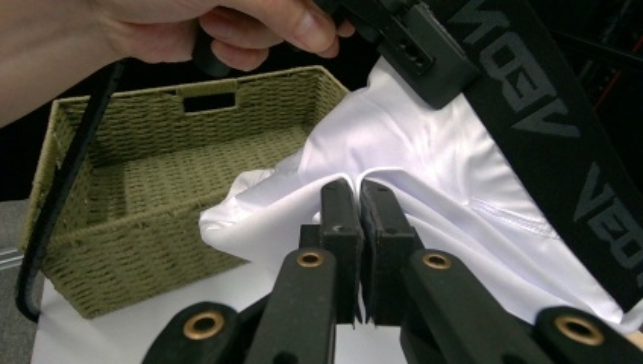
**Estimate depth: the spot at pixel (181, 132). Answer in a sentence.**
Along the camera's viewing axis, the spot at pixel (181, 132) is 52.0 centimetres out.

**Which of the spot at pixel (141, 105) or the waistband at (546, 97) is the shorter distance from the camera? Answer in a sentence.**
Of the spot at pixel (141, 105) and the waistband at (546, 97), the one in front from the camera's view is the waistband at (546, 97).

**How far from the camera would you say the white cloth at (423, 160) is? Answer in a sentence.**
The white cloth at (423, 160) sits 13.4 centimetres from the camera.

